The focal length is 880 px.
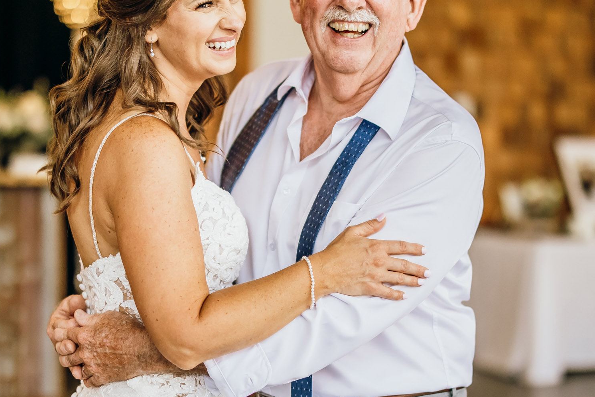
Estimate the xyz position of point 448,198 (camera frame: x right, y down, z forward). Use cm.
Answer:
(29, 0, 168)

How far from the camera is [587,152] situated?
6.65 m

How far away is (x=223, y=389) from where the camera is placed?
1624 millimetres

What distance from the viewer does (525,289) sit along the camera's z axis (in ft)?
17.7

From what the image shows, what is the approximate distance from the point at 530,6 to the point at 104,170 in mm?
6634

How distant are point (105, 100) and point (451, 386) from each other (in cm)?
93

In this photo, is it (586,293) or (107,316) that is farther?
(586,293)

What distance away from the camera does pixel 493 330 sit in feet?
18.7

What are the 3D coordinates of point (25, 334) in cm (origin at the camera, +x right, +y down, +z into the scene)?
(-148, 74, 470)

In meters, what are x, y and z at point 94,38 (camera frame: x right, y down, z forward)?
(-0.43, -0.34, 1.85)

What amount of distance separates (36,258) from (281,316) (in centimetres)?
343

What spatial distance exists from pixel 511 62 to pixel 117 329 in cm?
641

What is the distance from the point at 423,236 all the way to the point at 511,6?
6.37 meters

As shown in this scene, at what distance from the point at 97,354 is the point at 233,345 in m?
0.34

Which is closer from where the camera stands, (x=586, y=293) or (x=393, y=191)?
(x=393, y=191)

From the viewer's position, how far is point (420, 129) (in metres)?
1.76

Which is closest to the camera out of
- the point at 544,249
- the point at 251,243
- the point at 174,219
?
the point at 174,219

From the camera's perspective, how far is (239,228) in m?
1.80

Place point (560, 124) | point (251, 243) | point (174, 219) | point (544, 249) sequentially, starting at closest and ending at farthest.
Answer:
point (174, 219) < point (251, 243) < point (544, 249) < point (560, 124)

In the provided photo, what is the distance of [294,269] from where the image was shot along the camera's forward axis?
5.27 feet

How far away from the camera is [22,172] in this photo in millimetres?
5078

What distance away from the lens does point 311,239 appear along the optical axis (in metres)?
1.70
